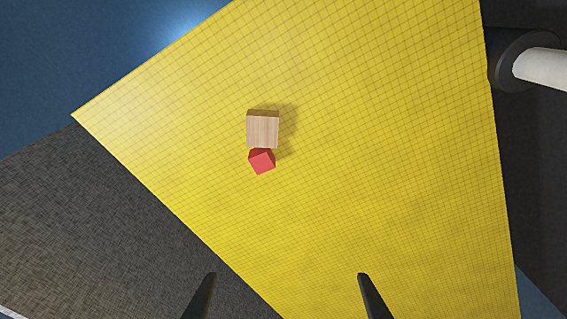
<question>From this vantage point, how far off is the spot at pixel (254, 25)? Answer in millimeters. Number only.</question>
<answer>355</answer>
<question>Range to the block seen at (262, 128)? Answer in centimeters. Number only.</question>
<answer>40.1</answer>
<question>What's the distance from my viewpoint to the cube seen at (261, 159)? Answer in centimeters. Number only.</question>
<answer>42.5</answer>
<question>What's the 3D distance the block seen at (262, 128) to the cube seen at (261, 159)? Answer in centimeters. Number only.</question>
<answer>5.6</answer>
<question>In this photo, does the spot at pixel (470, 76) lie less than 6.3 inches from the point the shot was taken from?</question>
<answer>no</answer>
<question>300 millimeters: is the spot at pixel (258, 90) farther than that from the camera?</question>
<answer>yes</answer>
